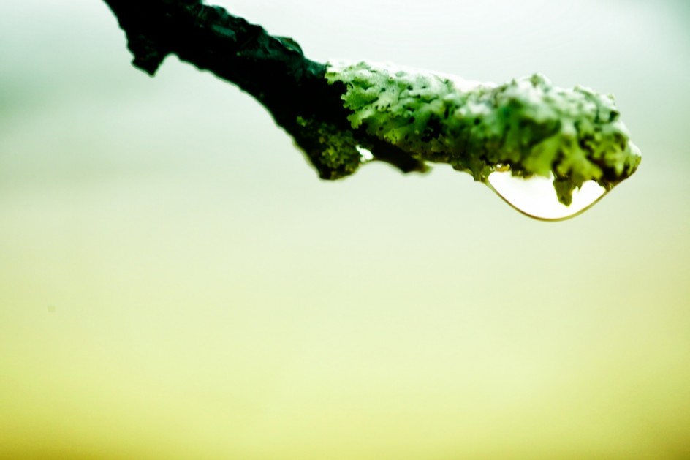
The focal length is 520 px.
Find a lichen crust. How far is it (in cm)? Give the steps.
Location: (492, 123)
Opposite edges: (325, 77), (639, 154)
Apparent size = sqrt((639 - 325)^2 + (154 - 77)^2) = 323 px
Physical size ≈ 1.6 cm
Depth = focal length * physical size / apparent size = 520 * 1.6 / 323 = 2.6 cm
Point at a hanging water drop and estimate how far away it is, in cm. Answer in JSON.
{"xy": [543, 195], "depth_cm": 3.1}
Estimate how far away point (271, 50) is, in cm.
3.2
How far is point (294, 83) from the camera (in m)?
0.032
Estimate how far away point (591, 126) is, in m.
0.024
